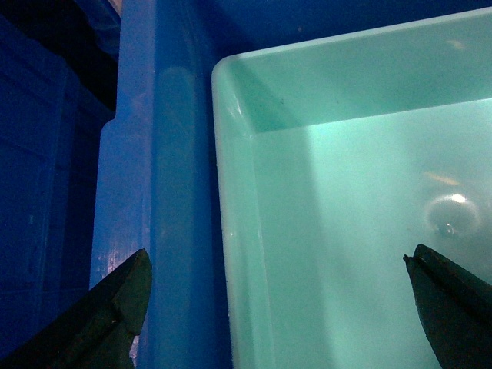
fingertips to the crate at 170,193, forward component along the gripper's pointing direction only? The approach-axis offset between the TCP and the crate at 170,193 is 32 millimeters.
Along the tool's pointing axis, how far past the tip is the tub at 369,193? Only counting the approach direction, the tub at 369,193 is forward of the fingertip plane by 130 millimeters.
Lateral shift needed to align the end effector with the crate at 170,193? The TCP must translate sideways to align with the crate at 170,193, by 42 millimeters to the left.
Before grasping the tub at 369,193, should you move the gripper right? yes
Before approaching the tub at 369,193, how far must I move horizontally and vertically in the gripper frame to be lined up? In the tool frame, pointing the fingers straight at the tub at 369,193 calls for a shift of 79 millimeters to the right and 52 millimeters down.
